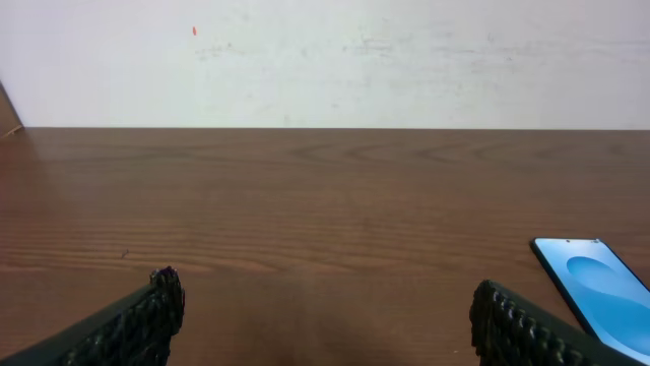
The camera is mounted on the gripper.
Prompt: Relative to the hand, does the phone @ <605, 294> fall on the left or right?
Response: Right

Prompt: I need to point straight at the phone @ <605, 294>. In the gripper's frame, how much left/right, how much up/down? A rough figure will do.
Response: 251 mm to the right, 146 mm down

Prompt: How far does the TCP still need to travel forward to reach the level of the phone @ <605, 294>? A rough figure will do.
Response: 150 mm

